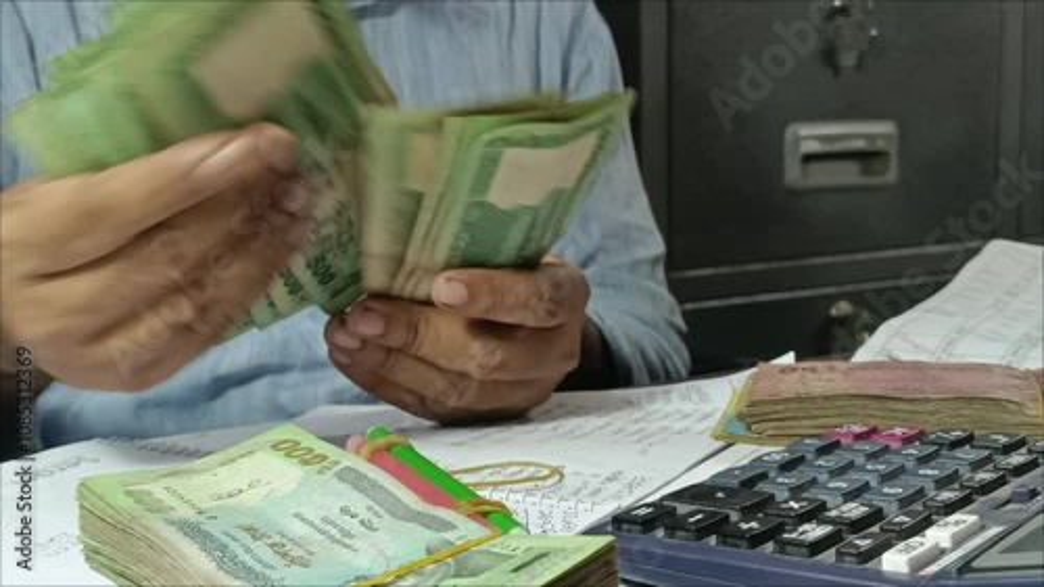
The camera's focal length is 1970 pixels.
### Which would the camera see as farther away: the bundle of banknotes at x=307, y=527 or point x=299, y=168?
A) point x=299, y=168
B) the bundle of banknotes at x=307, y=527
A) point x=299, y=168

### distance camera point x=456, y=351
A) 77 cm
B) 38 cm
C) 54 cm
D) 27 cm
A) 77 cm

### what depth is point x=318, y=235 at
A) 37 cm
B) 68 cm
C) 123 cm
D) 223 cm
B) 68 cm

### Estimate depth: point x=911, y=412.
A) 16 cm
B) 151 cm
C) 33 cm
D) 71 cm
D) 71 cm

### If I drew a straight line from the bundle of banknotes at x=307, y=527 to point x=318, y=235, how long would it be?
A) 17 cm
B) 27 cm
A) 17 cm

